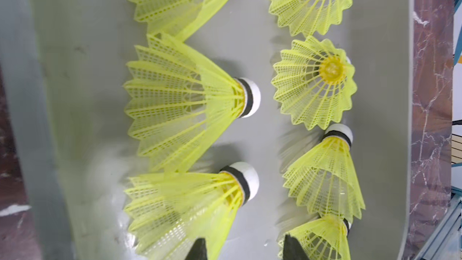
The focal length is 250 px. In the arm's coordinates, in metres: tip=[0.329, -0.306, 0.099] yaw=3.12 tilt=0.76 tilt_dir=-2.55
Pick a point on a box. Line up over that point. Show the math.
Box: at (7, 41)
Going straight down, the gripper lands at: (199, 210)
Error right in the picture: about -0.066 m
Error up in the picture: about 0.069 m
Picture right, in the arm's axes = (cos(yaw), sin(yaw)) = (cos(3.12), sin(3.12)) = (-1.000, 0.022)
Picture up, in the arm's axes = (-sin(yaw), cos(yaw)) = (-0.022, -1.000)
Move = error right * picture right + error up * picture up = -0.066 * (-1.000, 0.022) + 0.069 * (-0.022, -1.000) = (0.064, -0.070) m
New position = tip + move = (0.329, -0.306) + (0.064, -0.070) = (0.393, -0.376) m
Length of the move = sqrt(0.064^2 + (-0.070)^2) = 0.095 m
Already lined up (within 0.02 m)? 0.095 >= 0.02, so no
